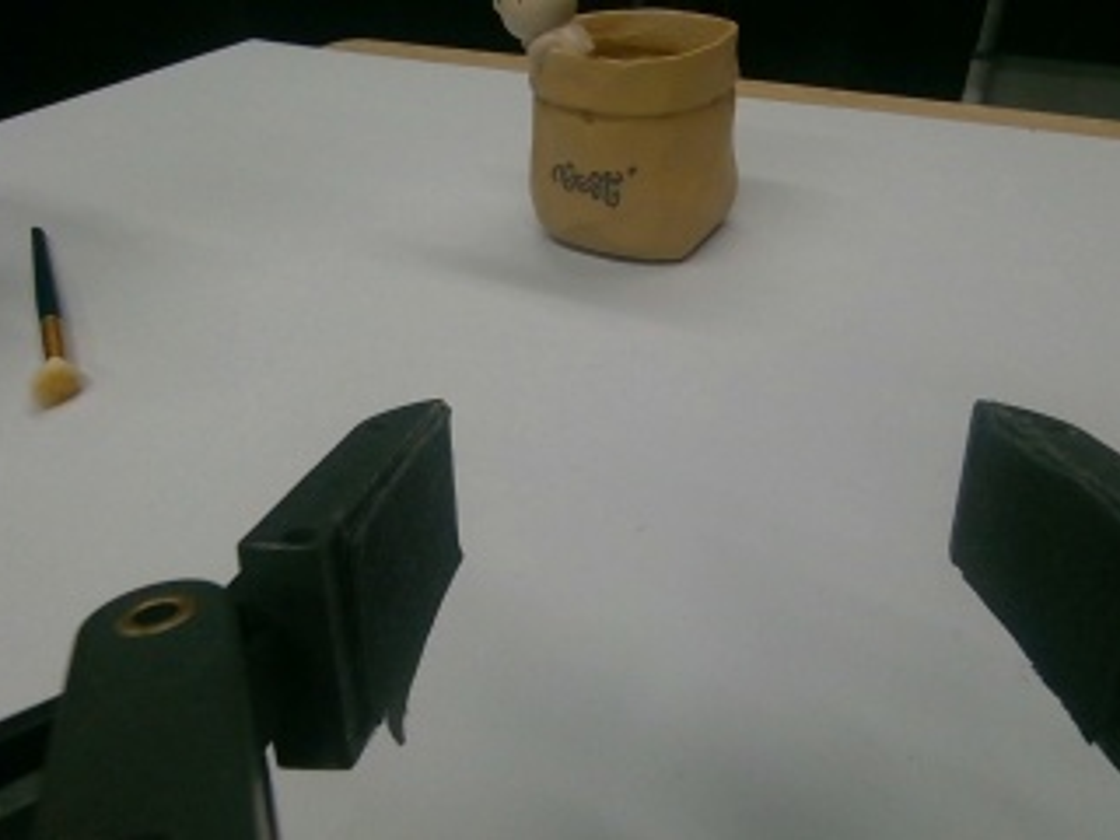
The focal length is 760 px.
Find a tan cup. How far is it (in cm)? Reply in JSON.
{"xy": [631, 103], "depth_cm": 26.0}
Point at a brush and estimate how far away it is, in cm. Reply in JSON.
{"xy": [61, 379], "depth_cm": 25.4}
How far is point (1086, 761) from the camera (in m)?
0.144
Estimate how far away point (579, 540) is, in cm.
19.5
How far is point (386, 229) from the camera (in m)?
0.342
